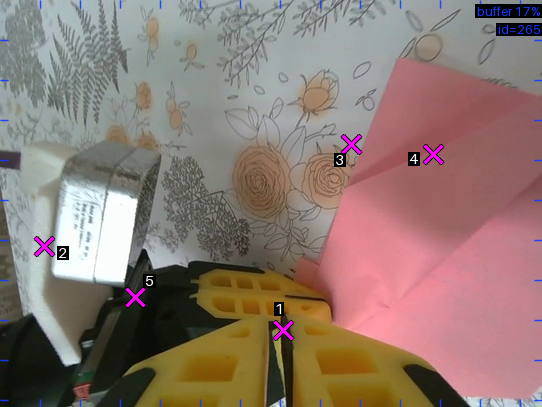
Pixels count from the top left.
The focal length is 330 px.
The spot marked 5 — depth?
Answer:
From where the picture was taken, the spot marked 5 is about 13.7 centimetres away.
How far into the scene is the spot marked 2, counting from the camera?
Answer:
Measured from the camera, the spot marked 2 is 10.6 centimetres away.
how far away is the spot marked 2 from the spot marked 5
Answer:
Between the spot marked 5 and the spot marked 2, the distance is 4.4 centimetres.
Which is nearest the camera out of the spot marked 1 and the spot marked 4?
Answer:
Of the spot marked 1 and the spot marked 4, the camera is closer to the spot marked 1.
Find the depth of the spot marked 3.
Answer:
The distance from the camera to the spot marked 3 comes out to 14.4 centimetres.
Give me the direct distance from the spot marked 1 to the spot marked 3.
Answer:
Between the spot marked 1 and the spot marked 3, the distance is 8.9 centimetres.
